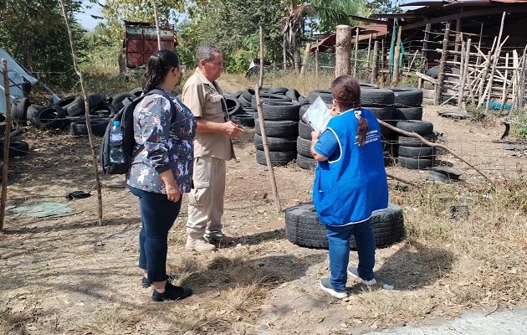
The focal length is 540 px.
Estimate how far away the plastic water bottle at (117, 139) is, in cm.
357.6
